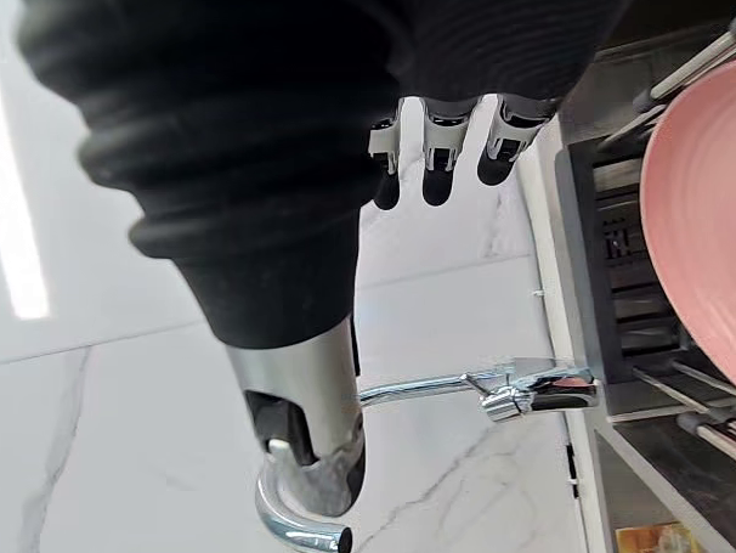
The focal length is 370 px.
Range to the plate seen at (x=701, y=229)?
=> 9.5 inches
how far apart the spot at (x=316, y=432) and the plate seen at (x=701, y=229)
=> 11.0 inches
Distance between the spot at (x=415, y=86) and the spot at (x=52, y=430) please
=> 31.0 inches
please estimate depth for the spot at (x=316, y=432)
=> 3.4 inches
